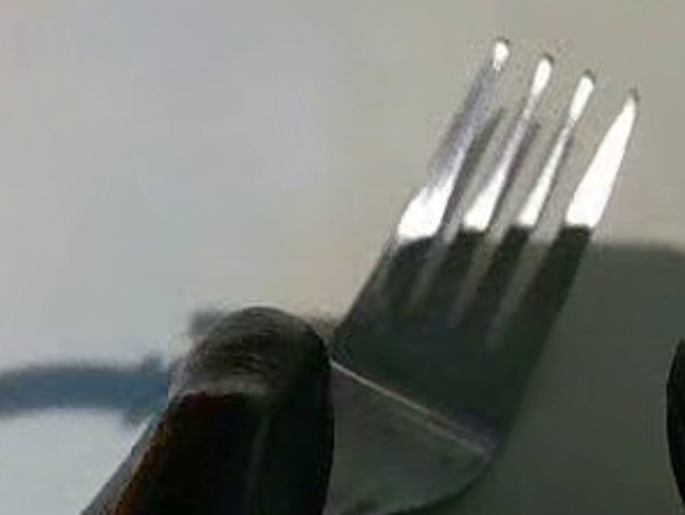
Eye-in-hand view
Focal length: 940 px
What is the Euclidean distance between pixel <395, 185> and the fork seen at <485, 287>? 2.2 cm
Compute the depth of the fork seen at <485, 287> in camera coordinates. 13.1 cm
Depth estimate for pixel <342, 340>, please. 12.5 cm
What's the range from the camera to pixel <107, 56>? 16.0 cm
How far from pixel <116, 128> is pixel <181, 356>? 4.4 cm
